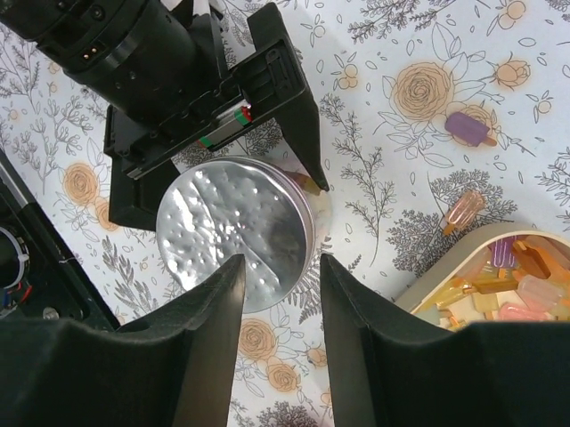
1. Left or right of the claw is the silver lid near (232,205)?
I'm going with left.
